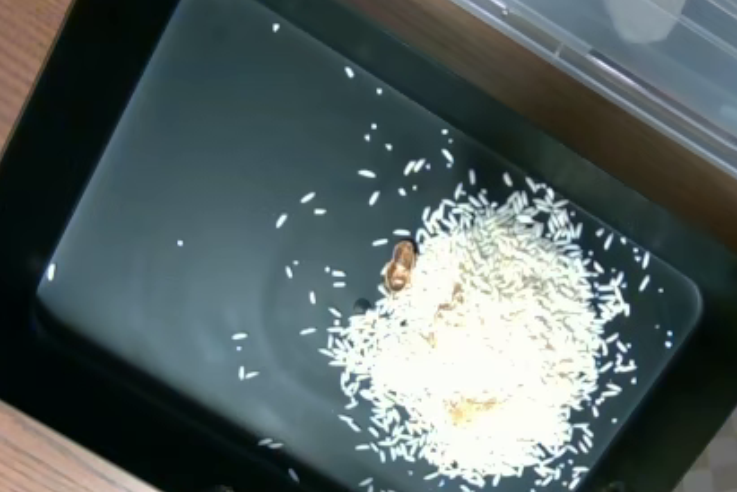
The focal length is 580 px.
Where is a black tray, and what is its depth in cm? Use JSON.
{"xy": [167, 255], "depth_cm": 24.5}
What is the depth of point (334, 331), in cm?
24.9
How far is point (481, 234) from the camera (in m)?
0.239
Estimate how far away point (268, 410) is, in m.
0.256
